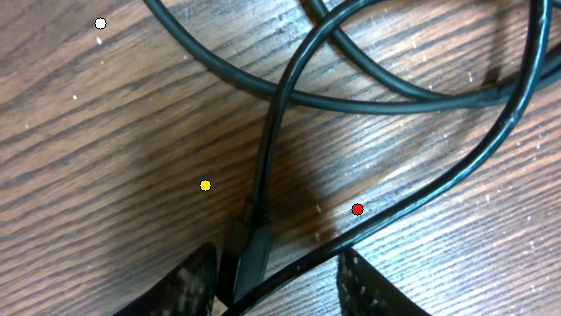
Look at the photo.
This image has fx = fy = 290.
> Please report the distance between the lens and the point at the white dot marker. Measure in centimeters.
8.6 centimeters
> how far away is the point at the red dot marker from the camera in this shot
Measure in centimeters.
10.0 centimeters
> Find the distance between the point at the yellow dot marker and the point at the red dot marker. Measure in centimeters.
5.4 centimeters
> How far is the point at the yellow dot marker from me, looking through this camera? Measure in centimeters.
9.8 centimeters
